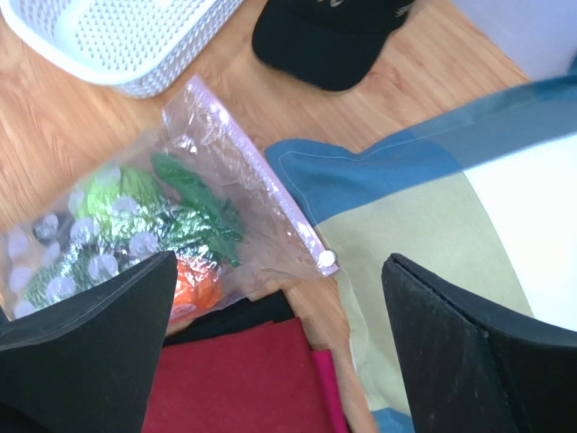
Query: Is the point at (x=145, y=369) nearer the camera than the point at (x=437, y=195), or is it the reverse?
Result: The point at (x=145, y=369)
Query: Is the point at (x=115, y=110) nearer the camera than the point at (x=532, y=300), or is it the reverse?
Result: The point at (x=532, y=300)
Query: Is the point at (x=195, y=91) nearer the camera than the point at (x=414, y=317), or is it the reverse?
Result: The point at (x=414, y=317)
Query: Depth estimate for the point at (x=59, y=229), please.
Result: Roughly 37.2 cm
